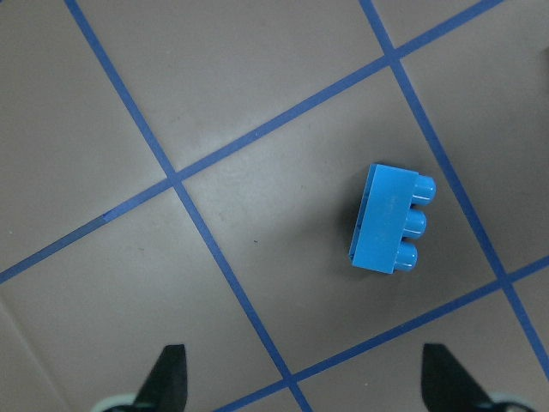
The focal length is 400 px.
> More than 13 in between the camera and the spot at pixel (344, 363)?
Yes.
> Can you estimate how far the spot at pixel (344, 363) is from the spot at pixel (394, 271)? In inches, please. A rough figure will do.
5
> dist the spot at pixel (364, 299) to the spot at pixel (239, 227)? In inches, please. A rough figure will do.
6
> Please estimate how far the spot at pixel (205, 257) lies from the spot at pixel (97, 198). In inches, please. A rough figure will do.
5
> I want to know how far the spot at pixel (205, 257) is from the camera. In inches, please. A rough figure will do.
17
